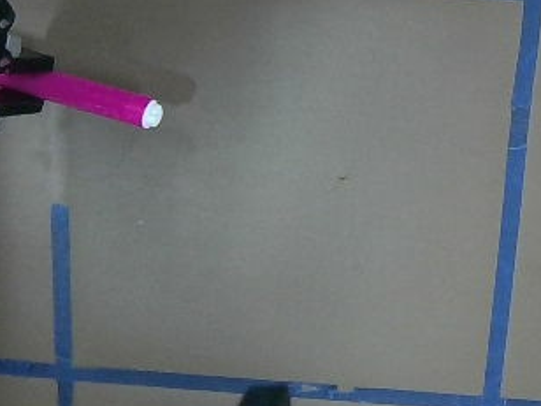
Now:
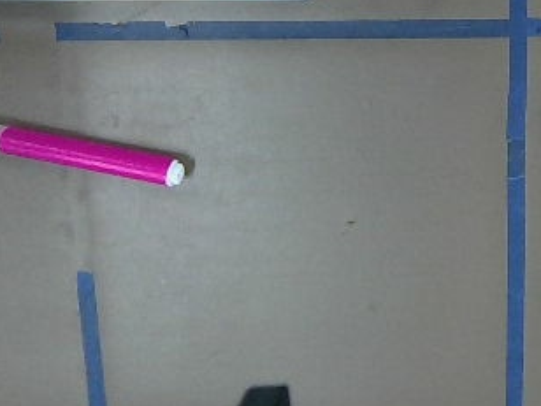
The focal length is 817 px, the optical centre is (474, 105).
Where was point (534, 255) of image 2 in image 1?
[528, 229]
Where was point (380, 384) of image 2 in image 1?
[357, 347]
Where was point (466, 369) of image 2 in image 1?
[447, 340]
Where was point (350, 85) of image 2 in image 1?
[353, 35]
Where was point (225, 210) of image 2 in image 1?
[212, 154]
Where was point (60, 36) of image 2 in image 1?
out of view
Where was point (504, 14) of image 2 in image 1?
out of view
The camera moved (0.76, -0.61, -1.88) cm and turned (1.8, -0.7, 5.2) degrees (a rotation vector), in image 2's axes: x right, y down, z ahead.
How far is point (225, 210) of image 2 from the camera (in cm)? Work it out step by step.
Match in image 1: (212, 154)
Lens distortion: small
Corrected for the turn = (212, 154) rotated by (-1.8, 0.7, -5.2) degrees = (229, 203)
Shift in y = 203 − 210 = -7 px, too small to triangulate
Depth by eye ≈ 46.0 cm
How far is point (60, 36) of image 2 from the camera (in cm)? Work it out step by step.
Match in image 1: out of view, so can't triangulate
Depth by eye ≈ 44.1 cm
